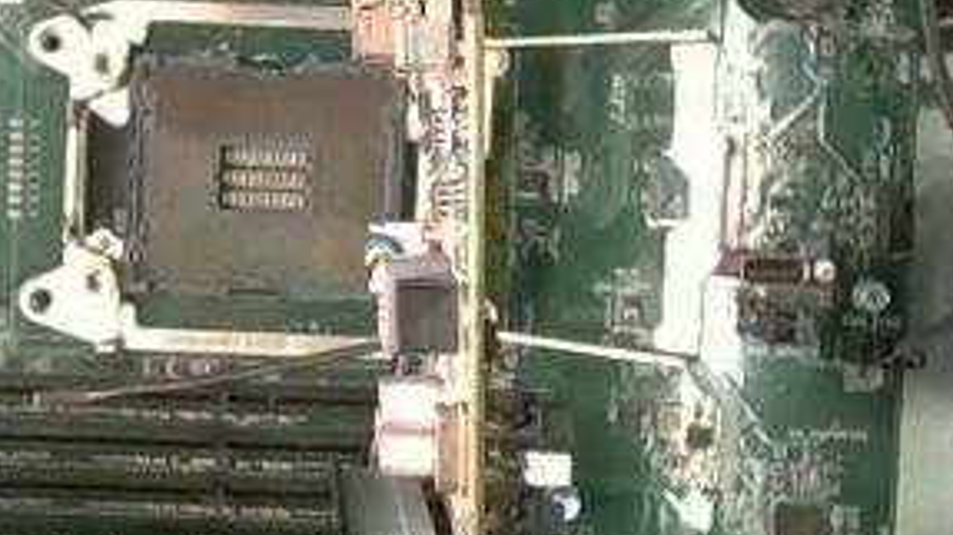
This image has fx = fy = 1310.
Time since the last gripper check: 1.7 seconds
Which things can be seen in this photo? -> Green circuit boards, a square socket in a metal frame, a row of long dark slots, small electronic components and an upright board edge are in view.
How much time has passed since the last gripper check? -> It has been 1.7 seconds since the last gripper check.
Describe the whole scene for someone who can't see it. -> This is a blurry close-up of green computer circuitry, with a square brownish socket in a metal frame at the upper left and long dark slots below it. A narrow board edge runs from top to bottom near the middle, with connectors along its left side. To the right is more green board with small components and a brightly lit pale area.
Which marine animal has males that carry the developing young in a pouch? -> The seahorse
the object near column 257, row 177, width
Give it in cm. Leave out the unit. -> 5.7
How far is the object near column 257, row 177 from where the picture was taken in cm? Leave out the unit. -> 28.2
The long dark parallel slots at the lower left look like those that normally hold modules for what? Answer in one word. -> Memory
